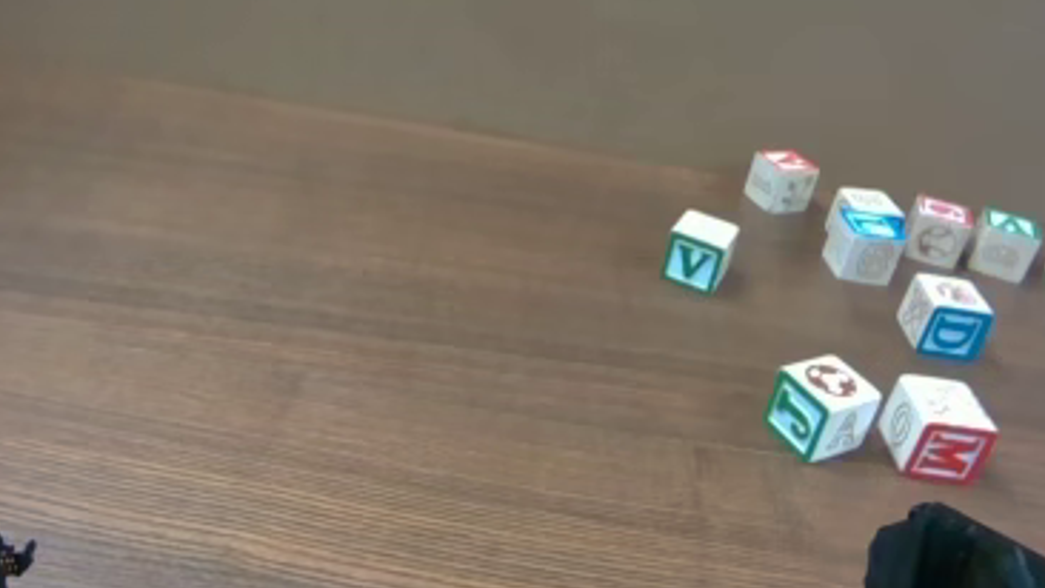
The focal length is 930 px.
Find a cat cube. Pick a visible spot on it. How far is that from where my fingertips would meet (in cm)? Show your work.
Where the fingertips would meet: at (447, 553), depth ≈ 9.5 cm
Cat cube: at (826, 398), depth ≈ 37.2 cm
Ahead = object depth - fingertip depth = 37.2 - 9.5 = 27.7 cm
Right of the fingertips ≈ 14.9 cm
Down from the fingertips ≈ 3.6 cm
Straight-line distance = sqrt(ahead^2 + right^2 + down^2) = sqrt(27.7^2 + 14.9^2 + 3.6^2) = 31.7 cm
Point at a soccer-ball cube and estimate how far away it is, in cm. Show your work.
Pixel: (946, 312)
Edges: (938, 356), (952, 277)
Size in pixels = sqrt((952 - 938)^2 + (356 - 277)^2) = 80 px
Real size ≈ 4.0 cm
Depth = focal length * real size / size in pixels = 930 * 4.0 / 80 = 46.5 cm
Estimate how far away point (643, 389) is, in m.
0.41
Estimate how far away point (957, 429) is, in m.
0.37
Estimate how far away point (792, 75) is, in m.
0.60
